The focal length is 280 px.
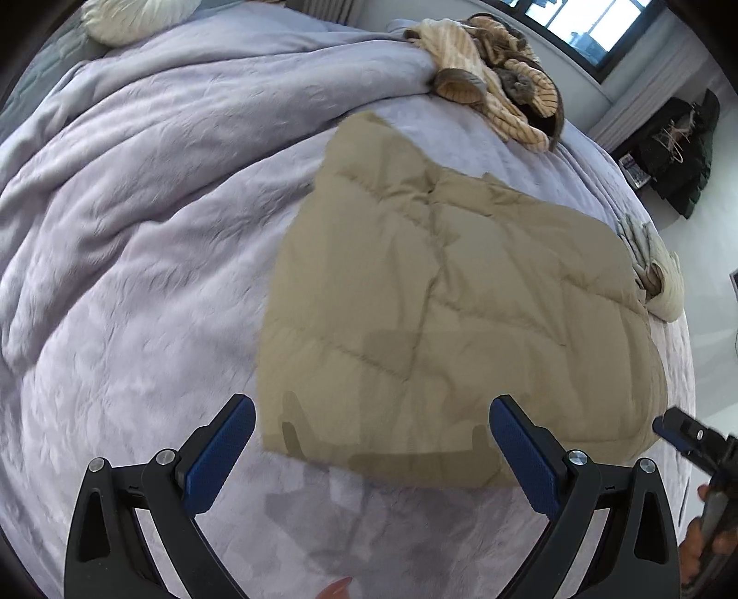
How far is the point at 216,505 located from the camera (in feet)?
0.478

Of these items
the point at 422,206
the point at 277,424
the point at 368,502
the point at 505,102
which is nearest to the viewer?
the point at 277,424

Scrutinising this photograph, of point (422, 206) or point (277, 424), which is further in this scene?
point (422, 206)

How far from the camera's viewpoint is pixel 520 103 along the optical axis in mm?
487

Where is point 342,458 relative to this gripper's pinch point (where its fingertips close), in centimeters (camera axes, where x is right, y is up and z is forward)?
(-1.6, -4.8, 1.7)

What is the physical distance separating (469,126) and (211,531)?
700mm

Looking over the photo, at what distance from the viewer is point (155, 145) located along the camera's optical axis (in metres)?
0.176

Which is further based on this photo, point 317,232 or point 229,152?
point 229,152

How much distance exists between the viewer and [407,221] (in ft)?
0.636

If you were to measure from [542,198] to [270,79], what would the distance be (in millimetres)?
480

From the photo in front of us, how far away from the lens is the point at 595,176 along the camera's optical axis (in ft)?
1.976

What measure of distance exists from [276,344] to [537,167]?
0.610 m

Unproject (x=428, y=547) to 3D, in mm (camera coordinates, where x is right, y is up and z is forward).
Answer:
(46, -187, 167)

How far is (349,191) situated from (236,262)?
0.120 m

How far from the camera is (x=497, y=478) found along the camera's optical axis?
0.146 meters

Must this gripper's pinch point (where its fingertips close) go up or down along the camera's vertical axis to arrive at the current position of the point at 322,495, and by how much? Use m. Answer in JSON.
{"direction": "down", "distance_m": 0.097}

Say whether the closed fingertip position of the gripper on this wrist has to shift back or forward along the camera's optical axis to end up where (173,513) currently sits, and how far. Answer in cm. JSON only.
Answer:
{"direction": "back", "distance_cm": 8.9}

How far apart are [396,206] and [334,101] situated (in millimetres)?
233

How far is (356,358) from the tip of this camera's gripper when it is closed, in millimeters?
30

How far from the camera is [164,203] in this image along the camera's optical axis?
20.6cm

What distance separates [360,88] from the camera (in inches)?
12.23

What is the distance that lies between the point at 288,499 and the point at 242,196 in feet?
0.864

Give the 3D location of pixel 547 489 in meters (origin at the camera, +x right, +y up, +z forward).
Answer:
(0.051, -0.051, 0.059)

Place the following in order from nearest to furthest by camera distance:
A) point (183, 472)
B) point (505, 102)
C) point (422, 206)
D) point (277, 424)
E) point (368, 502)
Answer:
point (183, 472) → point (277, 424) → point (368, 502) → point (422, 206) → point (505, 102)

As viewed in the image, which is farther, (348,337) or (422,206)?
(422,206)

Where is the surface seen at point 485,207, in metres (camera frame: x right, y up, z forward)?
(0.107, 0.100, 0.237)

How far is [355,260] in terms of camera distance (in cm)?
16.9
